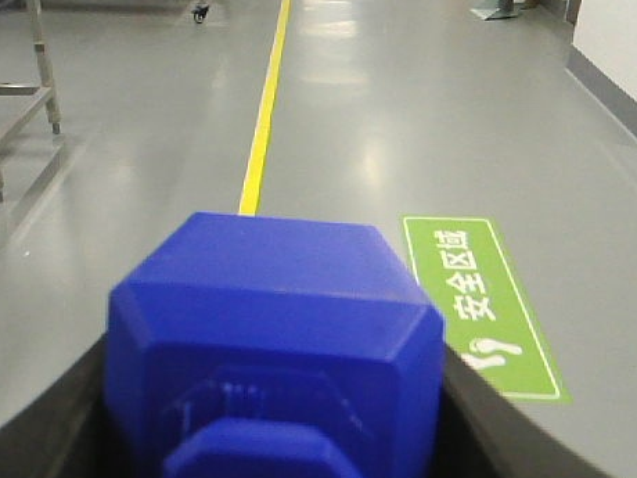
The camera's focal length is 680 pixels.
Tell me how far into the scene the spot at pixel (x=618, y=112) sits, measured from the camera. I need it in m.
about 2.89 meters
Which has the larger depth value, the spot at pixel (x=29, y=111) or the spot at pixel (x=280, y=100)?
the spot at pixel (x=280, y=100)
Depth-wise, which is further back, the spot at pixel (x=180, y=189) or the spot at pixel (x=284, y=376)?
the spot at pixel (x=180, y=189)
Guess how far the spot at pixel (x=303, y=146) is from the lens. I need it in m.
about 2.62 meters
I'd like the distance from the camera to the spot at pixel (x=104, y=263). I need it in m.
about 1.91 meters
how far is the spot at pixel (x=280, y=100) from the spot at pixel (x=29, y=111) in real life
I need it in m.
about 1.09 meters
